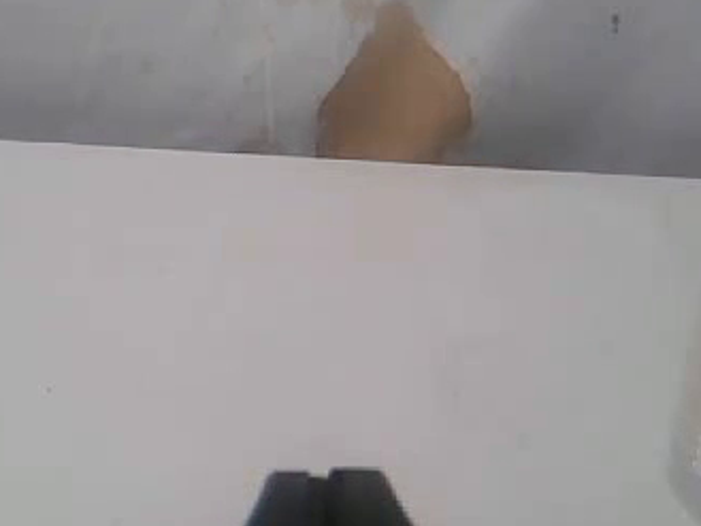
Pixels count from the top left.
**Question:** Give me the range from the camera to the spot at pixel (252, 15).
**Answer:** I'd estimate 29.3 in.

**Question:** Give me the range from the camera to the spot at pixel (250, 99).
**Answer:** I'd estimate 30.6 in.

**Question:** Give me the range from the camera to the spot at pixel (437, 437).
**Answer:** I'd estimate 18.1 in.

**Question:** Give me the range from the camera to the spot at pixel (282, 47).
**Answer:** I'd estimate 29.8 in.

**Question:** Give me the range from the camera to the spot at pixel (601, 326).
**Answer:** I'd estimate 21.8 in.

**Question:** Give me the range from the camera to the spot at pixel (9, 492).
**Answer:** I'd estimate 16.1 in.

